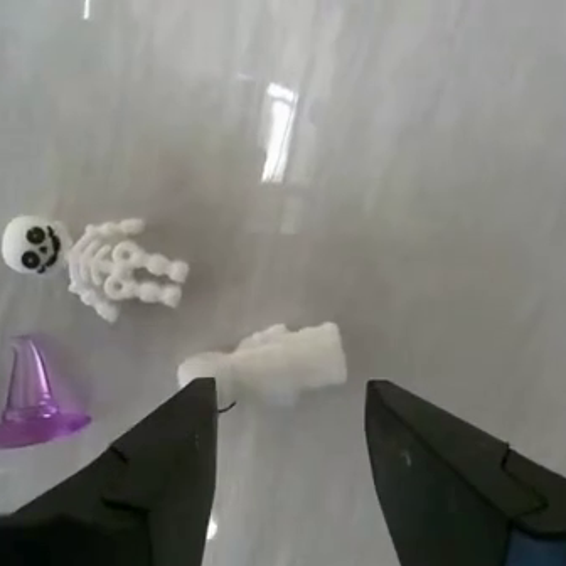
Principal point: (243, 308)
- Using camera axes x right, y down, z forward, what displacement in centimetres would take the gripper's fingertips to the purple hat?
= -5.5, -0.1, 0.6
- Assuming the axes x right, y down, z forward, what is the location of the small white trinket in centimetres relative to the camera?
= 0.5, 1.2, 11.4
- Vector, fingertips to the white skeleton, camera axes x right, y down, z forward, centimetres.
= -3.8, -2.7, -0.4
